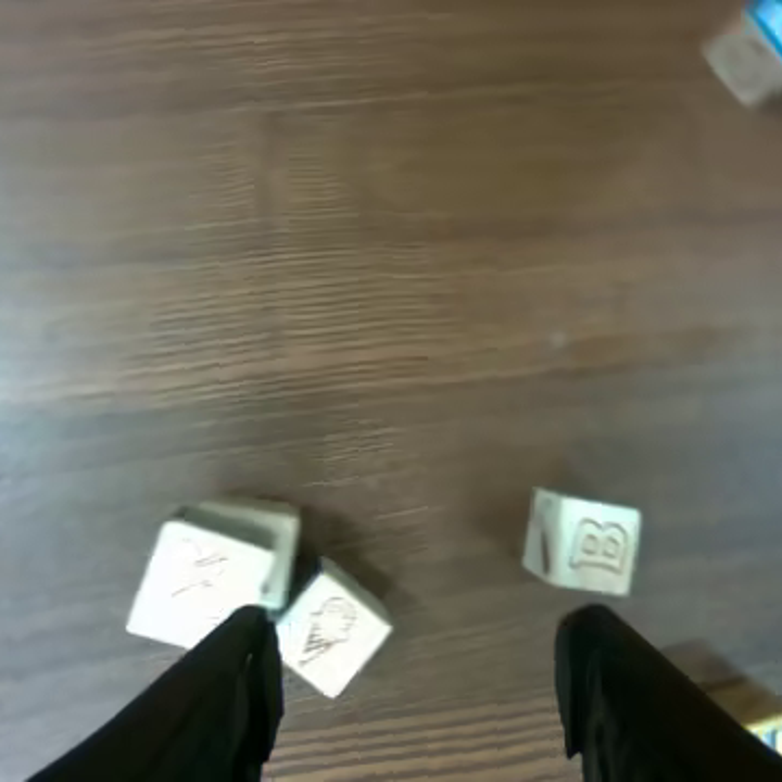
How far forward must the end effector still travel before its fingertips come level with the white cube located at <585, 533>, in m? 0.123m
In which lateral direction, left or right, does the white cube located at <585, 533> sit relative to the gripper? right
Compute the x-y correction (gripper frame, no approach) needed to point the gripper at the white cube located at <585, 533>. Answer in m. right: 0.053m, then down: 0.075m
